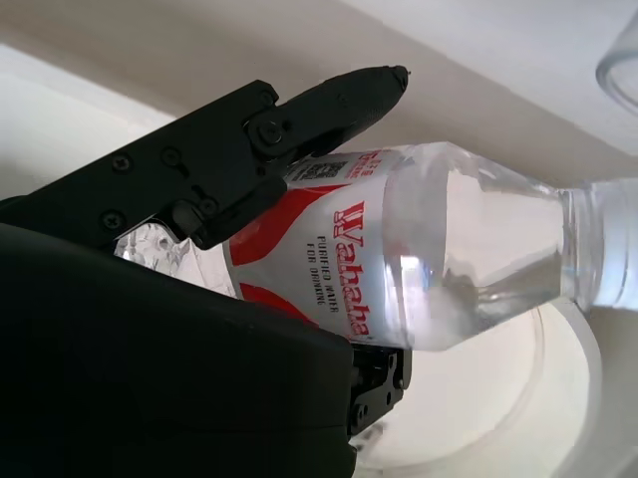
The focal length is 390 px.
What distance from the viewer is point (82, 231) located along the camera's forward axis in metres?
0.066

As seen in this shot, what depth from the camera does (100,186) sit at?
6.8cm
